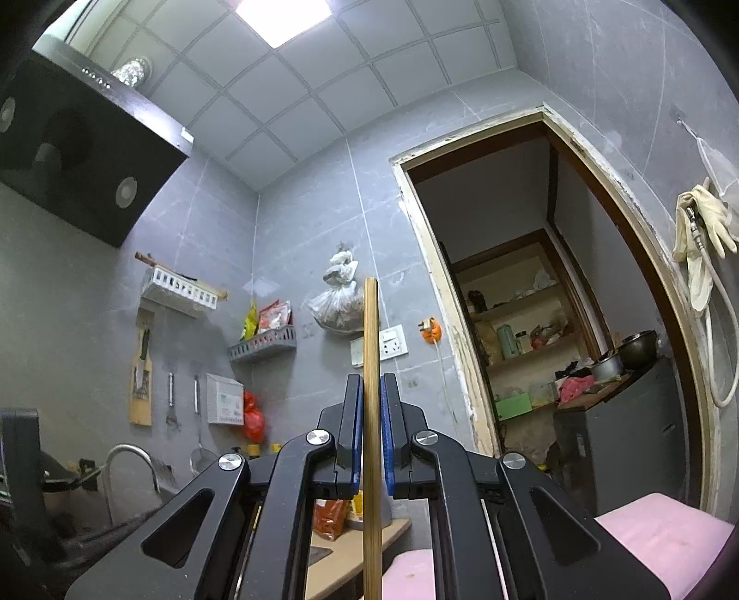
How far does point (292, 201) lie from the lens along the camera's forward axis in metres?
1.268

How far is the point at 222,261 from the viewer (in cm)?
107.8

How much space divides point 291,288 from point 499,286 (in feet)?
5.305

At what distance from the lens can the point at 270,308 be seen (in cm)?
103.0

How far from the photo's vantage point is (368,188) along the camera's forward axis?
1.056 meters

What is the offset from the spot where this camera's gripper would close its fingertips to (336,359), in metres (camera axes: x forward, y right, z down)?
(0.740, -0.094, 0.122)

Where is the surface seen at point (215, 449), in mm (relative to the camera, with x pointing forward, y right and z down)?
(740, -485, 455)

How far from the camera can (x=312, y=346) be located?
928mm

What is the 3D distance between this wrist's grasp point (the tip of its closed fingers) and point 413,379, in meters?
0.641

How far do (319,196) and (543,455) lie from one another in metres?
2.014

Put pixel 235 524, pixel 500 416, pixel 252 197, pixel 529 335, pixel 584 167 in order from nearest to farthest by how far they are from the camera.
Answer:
pixel 235 524 < pixel 584 167 < pixel 252 197 < pixel 500 416 < pixel 529 335

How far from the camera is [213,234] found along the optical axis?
3.476 ft

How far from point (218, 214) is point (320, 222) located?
49.9cm

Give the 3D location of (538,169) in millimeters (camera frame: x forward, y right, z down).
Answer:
(1375, 1071, -868)

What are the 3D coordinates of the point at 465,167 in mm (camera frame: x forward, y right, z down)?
(1433, 575, -819)

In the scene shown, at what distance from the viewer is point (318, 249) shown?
41.94 inches

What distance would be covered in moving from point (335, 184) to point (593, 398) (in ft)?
4.557

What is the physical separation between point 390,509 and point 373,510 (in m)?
0.693

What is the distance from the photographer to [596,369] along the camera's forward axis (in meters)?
1.003

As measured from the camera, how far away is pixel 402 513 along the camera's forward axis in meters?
0.615

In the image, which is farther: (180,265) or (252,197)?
(252,197)

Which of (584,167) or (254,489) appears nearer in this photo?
(254,489)

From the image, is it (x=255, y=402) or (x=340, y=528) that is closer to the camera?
(x=340, y=528)

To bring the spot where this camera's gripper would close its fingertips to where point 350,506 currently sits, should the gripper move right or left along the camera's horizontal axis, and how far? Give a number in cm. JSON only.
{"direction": "left", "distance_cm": 4.1}

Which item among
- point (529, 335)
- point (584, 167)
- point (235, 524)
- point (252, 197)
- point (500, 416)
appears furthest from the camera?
point (529, 335)

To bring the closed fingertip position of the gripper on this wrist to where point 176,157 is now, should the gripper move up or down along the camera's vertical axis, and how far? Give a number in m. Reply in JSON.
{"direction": "up", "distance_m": 0.368}

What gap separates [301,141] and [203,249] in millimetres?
730
